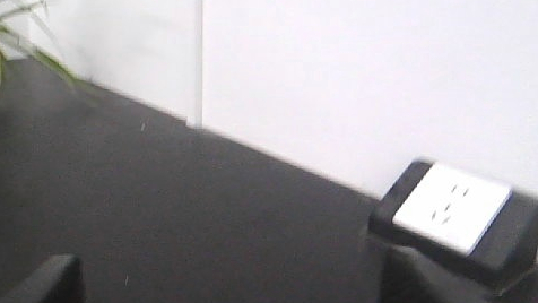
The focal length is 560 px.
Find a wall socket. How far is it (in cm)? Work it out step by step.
Pixel: (450, 209)
Endpoints: (414, 189), (491, 222)
Size in the image = √((491 - 414)² + (222 - 189)²) = 84 px
Real size ≈ 8.4 cm
Depth = focal length · real size / size in the image = 560 · 8.4 / 84 = 56.0 cm
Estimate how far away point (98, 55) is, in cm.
119.6
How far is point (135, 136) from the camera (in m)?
0.915
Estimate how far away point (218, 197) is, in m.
0.704
